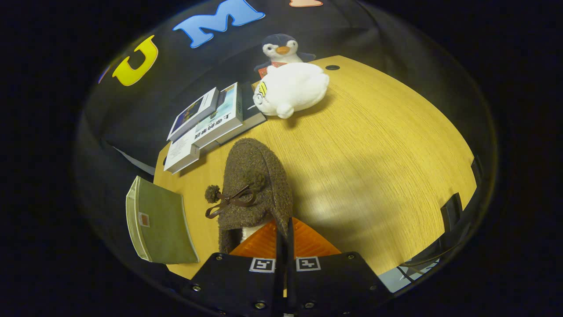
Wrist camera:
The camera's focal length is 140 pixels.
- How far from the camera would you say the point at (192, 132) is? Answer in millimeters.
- 373 millimeters, roughly.
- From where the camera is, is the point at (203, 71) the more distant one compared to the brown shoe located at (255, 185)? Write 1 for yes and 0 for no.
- 1
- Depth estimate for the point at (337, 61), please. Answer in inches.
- Around 16.9 inches.
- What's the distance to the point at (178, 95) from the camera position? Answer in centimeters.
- It's about 48.6 centimeters away.
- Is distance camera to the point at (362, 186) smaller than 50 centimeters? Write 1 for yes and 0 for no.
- 1
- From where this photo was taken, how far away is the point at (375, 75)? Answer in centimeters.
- Estimated at 32.4 centimeters.
